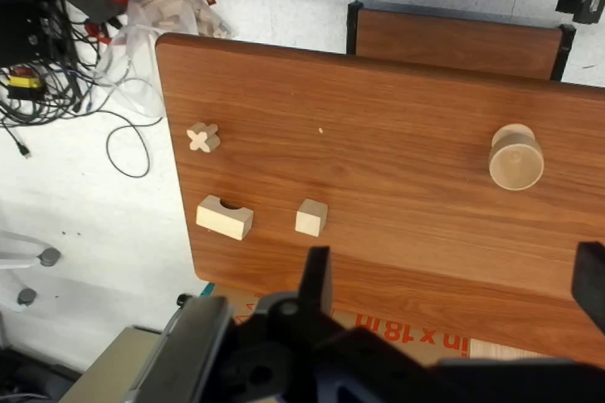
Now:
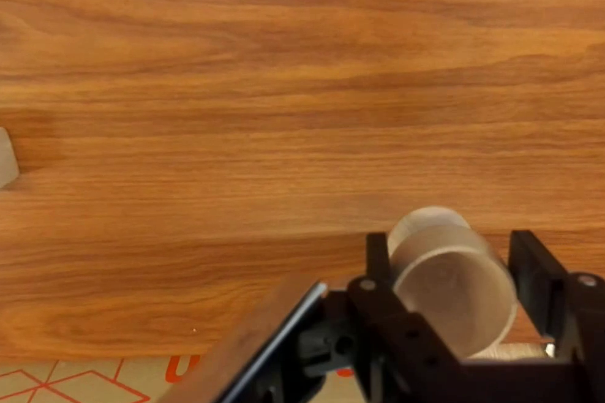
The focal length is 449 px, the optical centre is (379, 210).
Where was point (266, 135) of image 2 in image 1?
[445, 230]
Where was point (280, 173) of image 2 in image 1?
[446, 246]
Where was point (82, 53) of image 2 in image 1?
[376, 184]
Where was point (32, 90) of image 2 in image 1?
[349, 193]
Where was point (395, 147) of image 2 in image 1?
[506, 247]
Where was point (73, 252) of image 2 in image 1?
[338, 258]
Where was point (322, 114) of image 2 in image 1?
[474, 227]
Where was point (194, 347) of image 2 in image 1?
[377, 314]
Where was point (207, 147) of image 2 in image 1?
[416, 229]
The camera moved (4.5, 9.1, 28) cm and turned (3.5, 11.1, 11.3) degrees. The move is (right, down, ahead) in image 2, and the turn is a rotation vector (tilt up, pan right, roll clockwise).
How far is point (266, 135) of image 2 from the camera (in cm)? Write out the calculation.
Same point in image 1: (445, 230)
Lens distortion: small
Without the rotation = (445, 230) rotated by (-3.5, -11.1, -11.3) degrees = (363, 252)
Disparity in y = 252 - 135 = 117 px
Pixels from centre = 252 - 210 = 42 px
Depth = (focal length * move down - pixels from centre * move ahead) / disparity = (449 * 9.1 - 42 * 28) / 117 = (4085.9 - 1176) / 117 = 2909.9 / 117 = 24.9 cm
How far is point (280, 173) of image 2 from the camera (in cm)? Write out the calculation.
Same point in image 1: (446, 246)
Lens distortion: small
Without the rotation = (446, 246) rotated by (-3.5, -11.1, -11.3) degrees = (368, 268)
Disparity in y = 268 - 173 = 95 px
Pixels from centre = 268 - 210 = 58 px
Depth = (focal length * move down - pixels from centre * move ahead) / disparity = (449 * 9.1 - 58 * 28) / 95 = (4085.9 - 1624) / 95 = 2461.9 / 95 = 25.9 cm
